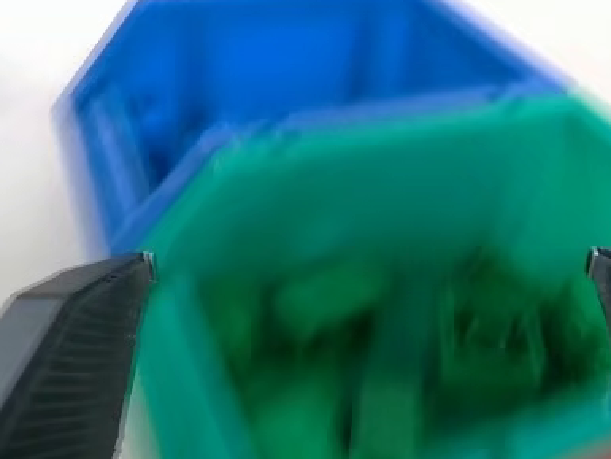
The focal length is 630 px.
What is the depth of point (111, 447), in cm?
8.1
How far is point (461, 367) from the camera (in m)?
0.204
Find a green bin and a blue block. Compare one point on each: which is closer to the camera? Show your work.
Green bin: pixel (534, 181), depth ≈ 23.2 cm
Blue block: pixel (195, 70), depth ≈ 28.6 cm
Comparison: 23.2 < 28.6
Closer to the camera: green bin
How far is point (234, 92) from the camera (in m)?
0.301
